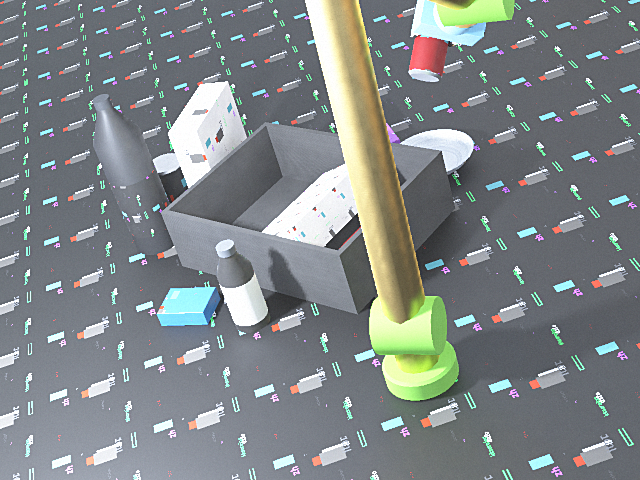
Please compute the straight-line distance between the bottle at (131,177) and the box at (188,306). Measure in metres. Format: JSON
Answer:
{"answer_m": 0.27}
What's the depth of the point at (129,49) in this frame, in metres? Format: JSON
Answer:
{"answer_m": 3.04}
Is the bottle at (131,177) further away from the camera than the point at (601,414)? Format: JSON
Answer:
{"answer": true}
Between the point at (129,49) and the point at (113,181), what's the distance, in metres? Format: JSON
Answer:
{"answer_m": 0.97}
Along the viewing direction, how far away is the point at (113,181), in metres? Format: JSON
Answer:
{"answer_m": 2.15}
